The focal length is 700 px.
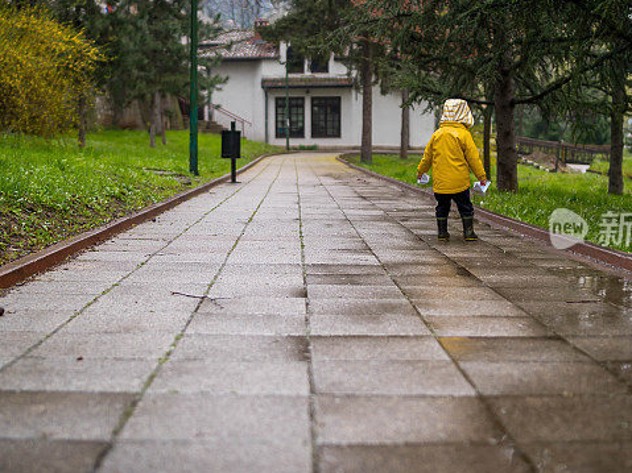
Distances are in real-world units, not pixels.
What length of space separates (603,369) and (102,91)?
22.3 meters

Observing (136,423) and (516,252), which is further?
(516,252)

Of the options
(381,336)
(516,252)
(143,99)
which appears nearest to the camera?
(381,336)

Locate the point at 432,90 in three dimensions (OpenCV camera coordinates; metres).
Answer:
(2.58, -3.25, 15.50)

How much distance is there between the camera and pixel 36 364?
4114 millimetres

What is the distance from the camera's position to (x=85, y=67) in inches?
792

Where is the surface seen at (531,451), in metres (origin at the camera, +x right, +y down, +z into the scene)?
(0.93, 0.93, 3.03)

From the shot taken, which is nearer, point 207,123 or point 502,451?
point 502,451

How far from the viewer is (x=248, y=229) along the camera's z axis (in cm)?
1036

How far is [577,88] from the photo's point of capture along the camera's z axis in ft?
43.3

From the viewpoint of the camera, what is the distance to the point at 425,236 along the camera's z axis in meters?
10.0

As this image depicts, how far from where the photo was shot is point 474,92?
16751 millimetres

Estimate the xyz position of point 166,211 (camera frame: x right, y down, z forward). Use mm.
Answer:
(-2619, -441, 12293)

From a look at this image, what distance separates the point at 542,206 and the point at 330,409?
10462mm

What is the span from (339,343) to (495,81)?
12094 millimetres

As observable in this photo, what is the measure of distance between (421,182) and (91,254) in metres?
4.51

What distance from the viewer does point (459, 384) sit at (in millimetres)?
3880

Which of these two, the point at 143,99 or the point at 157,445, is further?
the point at 143,99

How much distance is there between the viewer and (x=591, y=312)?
5.64 metres

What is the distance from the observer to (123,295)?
5959 millimetres

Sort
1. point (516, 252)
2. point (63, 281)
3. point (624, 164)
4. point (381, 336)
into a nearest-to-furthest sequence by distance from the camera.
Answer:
point (381, 336), point (63, 281), point (516, 252), point (624, 164)

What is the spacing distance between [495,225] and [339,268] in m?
4.79

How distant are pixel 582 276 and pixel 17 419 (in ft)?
18.9
